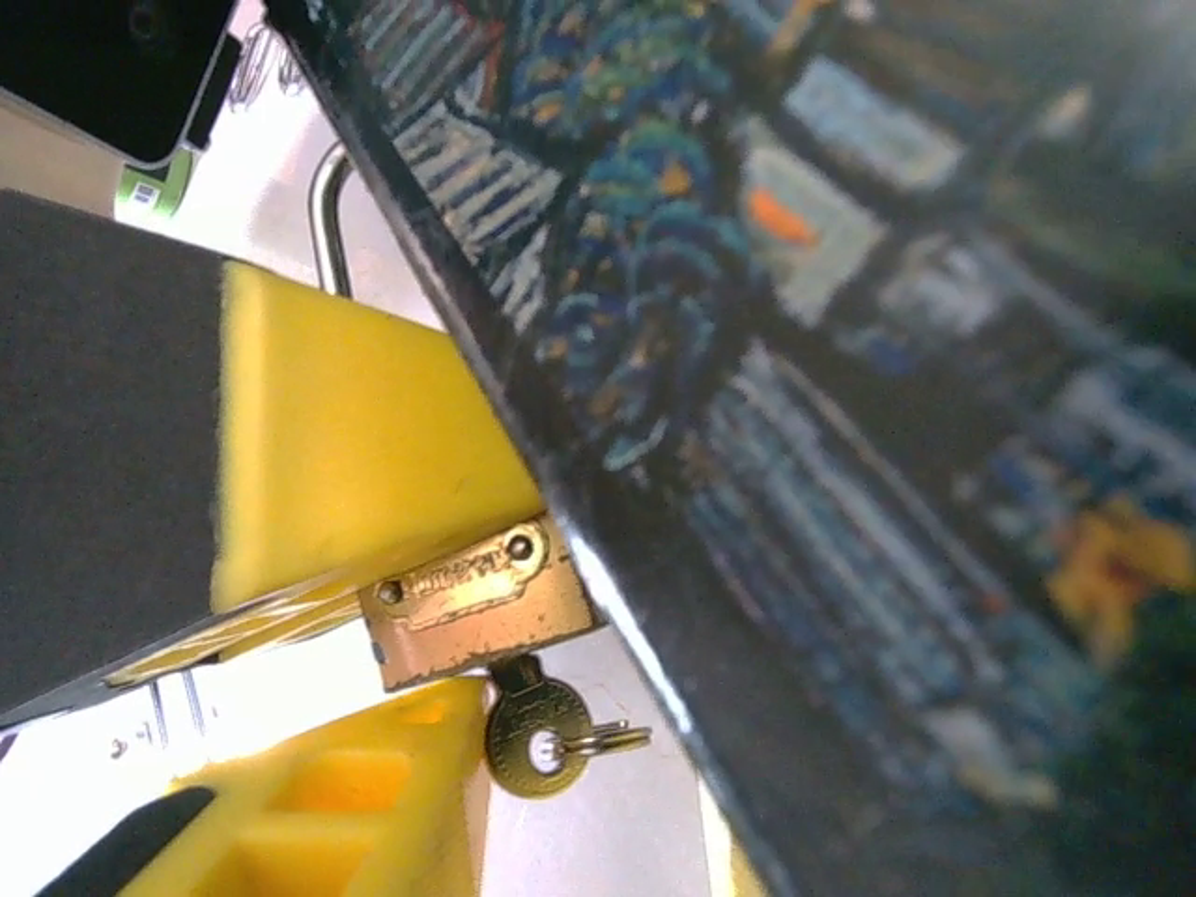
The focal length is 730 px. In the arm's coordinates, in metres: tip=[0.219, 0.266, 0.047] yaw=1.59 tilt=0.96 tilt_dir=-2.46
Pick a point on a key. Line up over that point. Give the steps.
Key: at (537, 733)
Where the gripper would land: (604, 711)
Offset right in the picture ≈ -0.005 m
Offset up in the picture ≈ -0.003 m
Picture right, in the arm's axes = (cos(yaw), sin(yaw)) = (cos(1.59), sin(1.59)) = (-0.019, 1.000)
Picture up, in the arm's axes = (-sin(yaw), cos(yaw)) = (-1.000, -0.019)
Move = offset right · picture right + offset up · picture up = -0.005 · (-0.019, 1.000) + (-0.003) · (-1.000, -0.019) = (0.003, -0.005) m
Goal = tip + move = (0.219, 0.266) + (0.003, -0.005) = (0.222, 0.261) m
Distance to move = √(0.003² + (-0.005)²) = 0.006 m
Lined up to begin with (within 0.02 m)? 0.006 < 0.02, so yes
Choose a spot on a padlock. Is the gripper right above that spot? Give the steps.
Padlock: at (477, 602)
Where the gripper would land: (604, 711)
Offset right in the picture ≈ -0.007 m
Offset up in the picture ≈ 0.013 m
Picture right, in the arm's axes = (cos(yaw), sin(yaw)) = (cos(1.59), sin(1.59)) = (-0.019, 1.000)
Picture up, in the arm's axes = (-sin(yaw), cos(yaw)) = (-1.000, -0.019)
Move = offset right · picture right + offset up · picture up = -0.007 · (-0.019, 1.000) + 0.013 · (-1.000, -0.019) = (-0.013, -0.007) m
Goal = tip + move = (0.219, 0.266) + (-0.013, -0.007) = (0.206, 0.259) m
Distance to move = √((-0.013)² + (-0.007)²) = 0.015 m
Lined up (within 0.02 m)? 0.015 < 0.02, so yes
